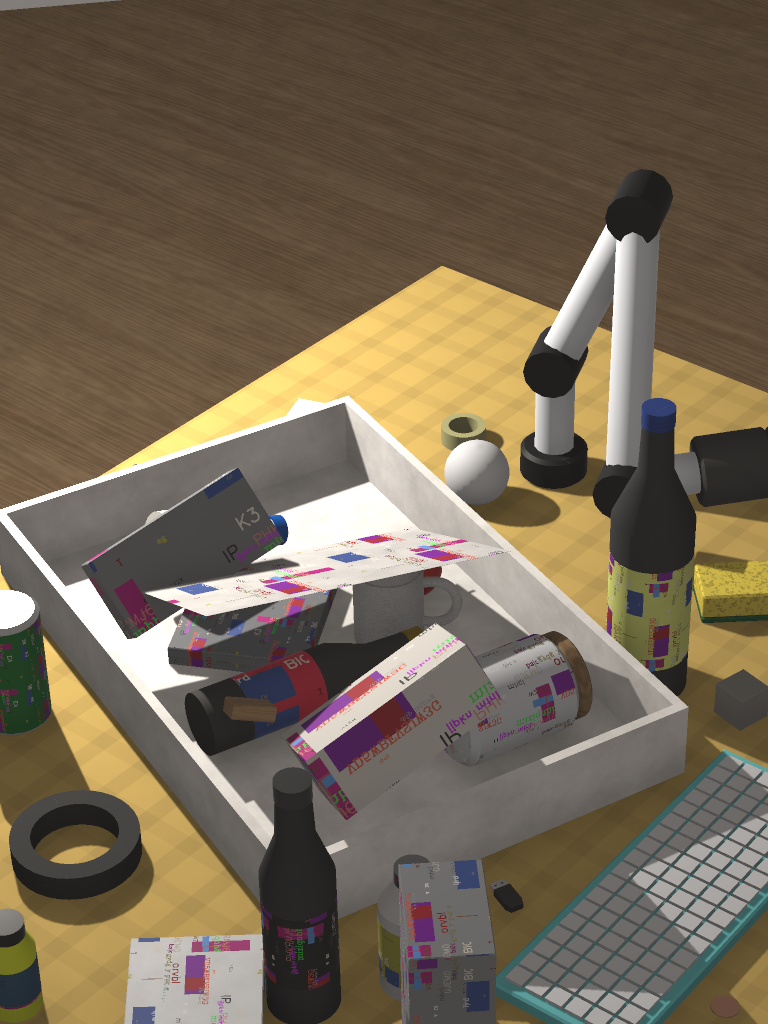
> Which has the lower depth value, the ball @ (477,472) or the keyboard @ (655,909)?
the keyboard
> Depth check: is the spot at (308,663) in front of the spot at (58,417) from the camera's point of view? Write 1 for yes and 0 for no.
1
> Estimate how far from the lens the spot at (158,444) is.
8.8 feet
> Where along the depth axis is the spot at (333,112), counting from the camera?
16.3 feet
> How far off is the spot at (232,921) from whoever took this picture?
6.8 feet
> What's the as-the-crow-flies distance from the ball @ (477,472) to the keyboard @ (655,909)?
2.0 feet
